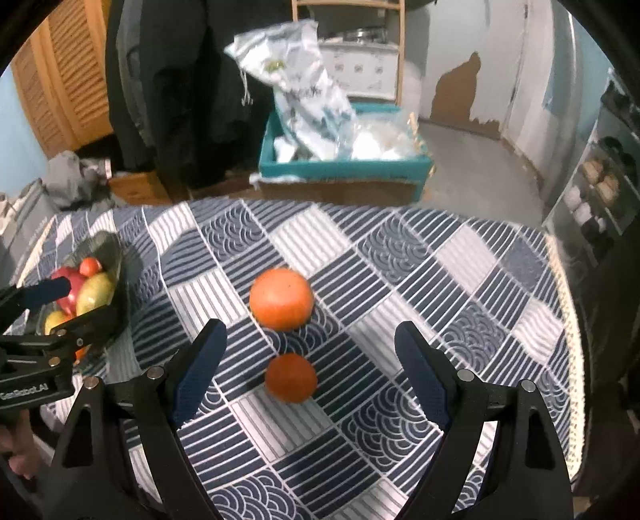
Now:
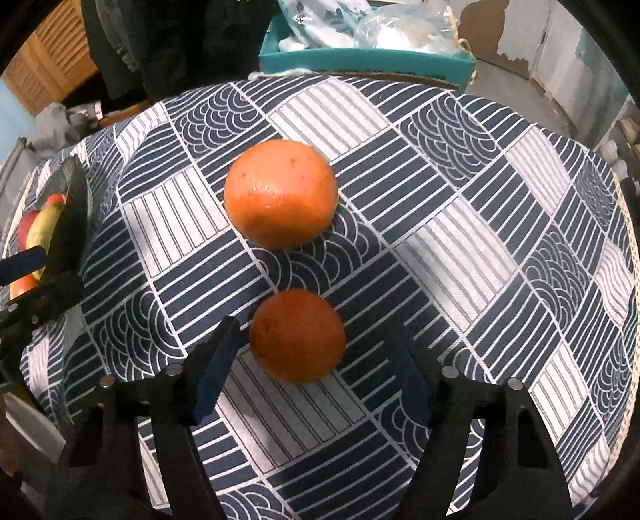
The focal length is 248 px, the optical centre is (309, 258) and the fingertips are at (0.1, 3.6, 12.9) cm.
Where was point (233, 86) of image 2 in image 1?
[244, 204]
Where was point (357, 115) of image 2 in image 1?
[329, 238]
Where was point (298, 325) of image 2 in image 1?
[290, 371]
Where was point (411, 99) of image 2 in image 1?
[367, 223]
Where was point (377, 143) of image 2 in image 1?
[341, 259]
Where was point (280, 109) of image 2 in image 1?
[278, 231]
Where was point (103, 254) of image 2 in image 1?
[153, 323]
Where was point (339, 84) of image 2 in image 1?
[319, 213]
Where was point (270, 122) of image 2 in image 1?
[271, 241]
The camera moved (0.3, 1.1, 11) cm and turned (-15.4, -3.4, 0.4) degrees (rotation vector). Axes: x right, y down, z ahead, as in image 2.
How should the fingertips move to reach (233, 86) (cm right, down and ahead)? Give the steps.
In image 1: (244, 204)
Lens distortion: too large to triangulate
Estimated depth ≈ 19.4 cm
Right of the camera ≈ -7.5 cm
Down from the camera ≈ -17.2 cm
Offset = (right, down, depth) − fingertips = (-7.5, -17.2, 19.4) − (0.1, 3.6, 12.9) = (-7.6, -20.8, 6.5) cm
If I closed now, would that point be between the fingertips? no
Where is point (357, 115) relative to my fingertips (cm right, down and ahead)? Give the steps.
In image 1: (329, 238)
Lens distortion: too large to triangulate
Estimated depth ≈ 17.2 cm
Right of the camera ≈ 3.9 cm
Down from the camera ≈ -11.5 cm
Offset = (right, down, depth) − fingertips = (3.9, -11.5, 17.2) − (0.1, 3.6, 12.9) = (3.8, -15.1, 4.3) cm
If I closed now, would that point be between the fingertips? no
